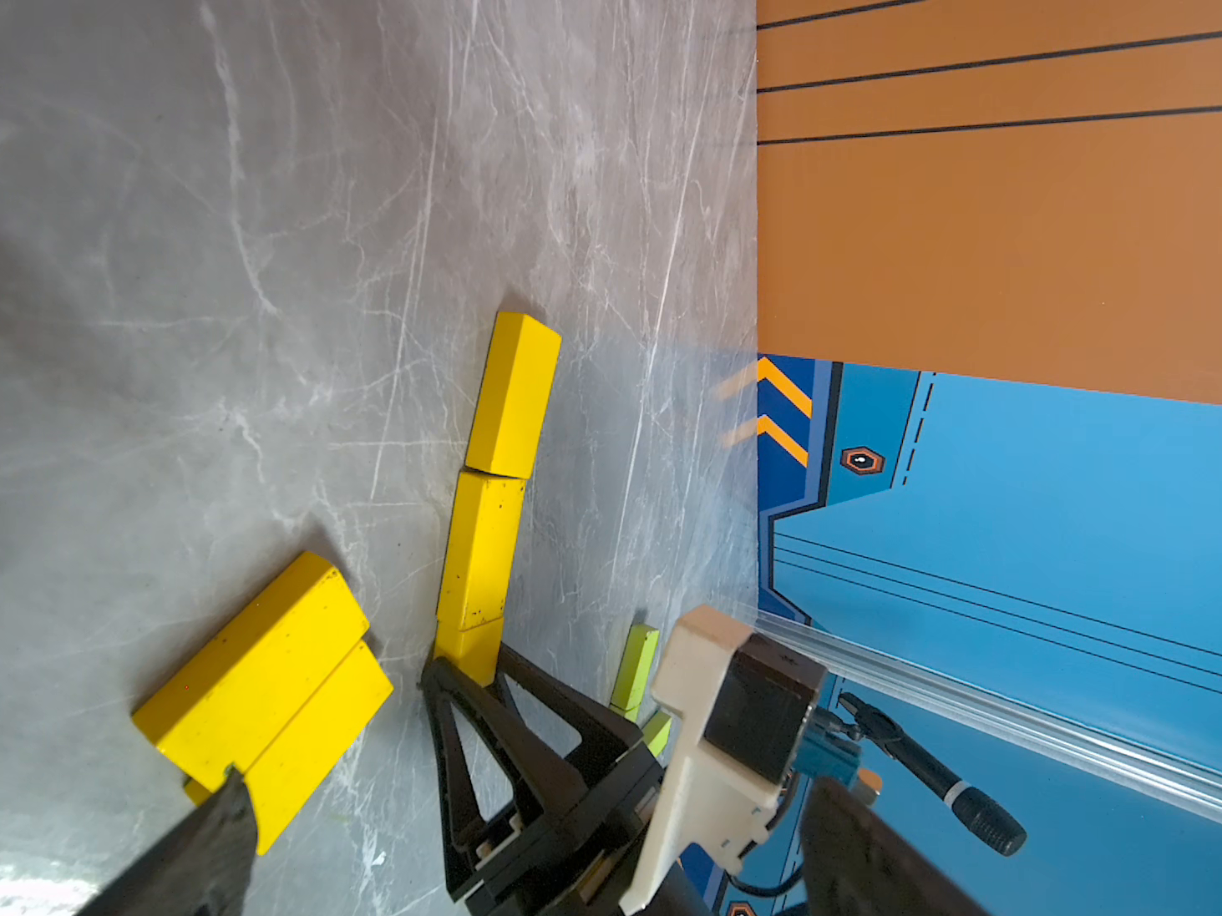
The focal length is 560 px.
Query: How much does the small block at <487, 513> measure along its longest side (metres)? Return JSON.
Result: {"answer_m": 0.060}
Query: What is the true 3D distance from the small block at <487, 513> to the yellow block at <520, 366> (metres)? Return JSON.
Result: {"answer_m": 0.056}
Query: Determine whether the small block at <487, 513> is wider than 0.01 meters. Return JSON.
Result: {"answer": true}
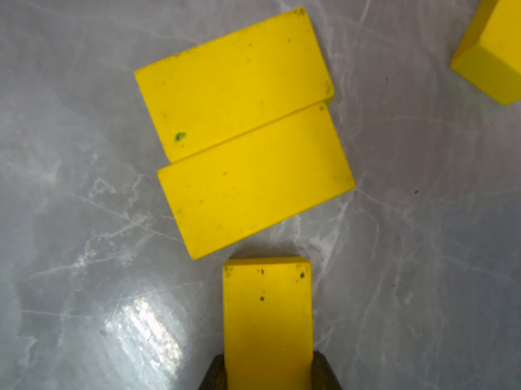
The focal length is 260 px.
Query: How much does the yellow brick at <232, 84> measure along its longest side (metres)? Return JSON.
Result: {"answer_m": 0.060}
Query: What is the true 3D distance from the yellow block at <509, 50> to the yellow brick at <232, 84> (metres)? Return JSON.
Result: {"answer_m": 0.104}
